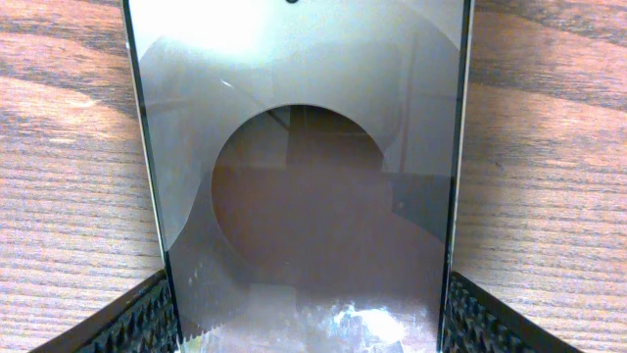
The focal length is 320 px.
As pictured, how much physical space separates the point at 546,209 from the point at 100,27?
12.9 cm

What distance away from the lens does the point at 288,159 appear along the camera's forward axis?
7.9 centimetres

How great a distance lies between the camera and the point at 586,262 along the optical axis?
9.4 cm

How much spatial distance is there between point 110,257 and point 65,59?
56mm

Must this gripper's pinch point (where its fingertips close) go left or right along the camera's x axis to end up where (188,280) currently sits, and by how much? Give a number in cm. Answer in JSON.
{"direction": "left", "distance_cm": 3.4}

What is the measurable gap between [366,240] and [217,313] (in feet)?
0.153

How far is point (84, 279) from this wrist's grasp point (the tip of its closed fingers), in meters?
0.071

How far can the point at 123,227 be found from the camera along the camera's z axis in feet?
0.305

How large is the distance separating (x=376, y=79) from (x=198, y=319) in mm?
80

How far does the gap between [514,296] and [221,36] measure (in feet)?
0.360

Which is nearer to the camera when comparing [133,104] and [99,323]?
[99,323]

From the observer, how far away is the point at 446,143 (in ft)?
0.256

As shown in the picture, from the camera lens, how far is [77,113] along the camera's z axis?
0.085 metres

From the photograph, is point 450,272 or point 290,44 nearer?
point 290,44

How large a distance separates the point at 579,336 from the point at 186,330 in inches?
4.77

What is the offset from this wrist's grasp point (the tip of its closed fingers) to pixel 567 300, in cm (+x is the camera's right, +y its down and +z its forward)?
(7.8, 0.4, 0.2)

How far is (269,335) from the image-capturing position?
0.298 ft

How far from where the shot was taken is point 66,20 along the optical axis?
0.079m

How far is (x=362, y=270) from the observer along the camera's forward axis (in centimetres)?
8.6

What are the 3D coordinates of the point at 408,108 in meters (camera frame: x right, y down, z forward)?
(0.022, -0.016, 0.076)

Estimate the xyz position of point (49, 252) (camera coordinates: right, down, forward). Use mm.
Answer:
(-81, 23, 95)

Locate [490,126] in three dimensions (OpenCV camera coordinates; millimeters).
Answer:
(46, -13, 84)

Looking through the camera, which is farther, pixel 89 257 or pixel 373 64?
pixel 89 257

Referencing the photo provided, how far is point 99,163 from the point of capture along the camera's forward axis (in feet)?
0.289
